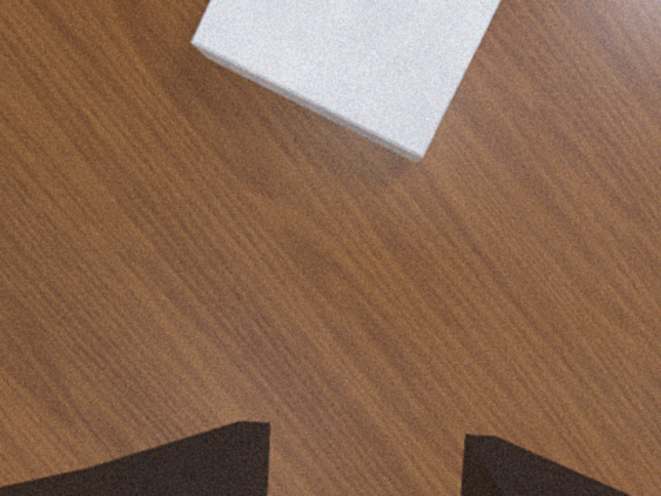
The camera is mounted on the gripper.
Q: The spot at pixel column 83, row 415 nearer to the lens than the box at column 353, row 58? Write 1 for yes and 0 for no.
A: 0
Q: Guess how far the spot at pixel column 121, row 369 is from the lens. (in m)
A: ~0.208 meters.
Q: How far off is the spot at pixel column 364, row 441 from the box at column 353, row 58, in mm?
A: ~125 millimeters.
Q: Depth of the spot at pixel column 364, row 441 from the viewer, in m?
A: ~0.205 meters.
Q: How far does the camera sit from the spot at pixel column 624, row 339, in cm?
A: ~19.7 centimeters.
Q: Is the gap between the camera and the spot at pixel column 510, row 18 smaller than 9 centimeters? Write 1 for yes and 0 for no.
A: 0
